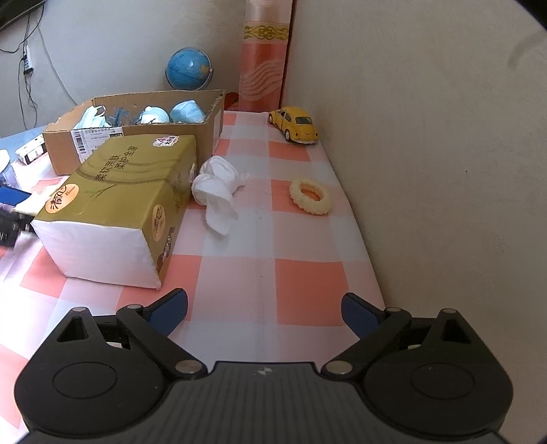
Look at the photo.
- So between the cream scrunchie and the yellow toy car, which one is the smaller item in reality?
- The cream scrunchie.
- Judging by the image, which way, down or up, should the cream scrunchie go to reach the yellow toy car?
- Up.
- If the cardboard box located at column 69, row 147 were slid to the globe, which way would it move in the image, down or up?
- Up.
- Would you say the globe is closer to the viewer than the yellow toy car, or farther from the viewer?
- Farther.
- Tell me: right or left, which way does the globe have to move to be centred across the width of the photo?
- Right.
- The globe is the goal; which way does the cream scrunchie move relative to the camera: farther or closer?
- Farther.
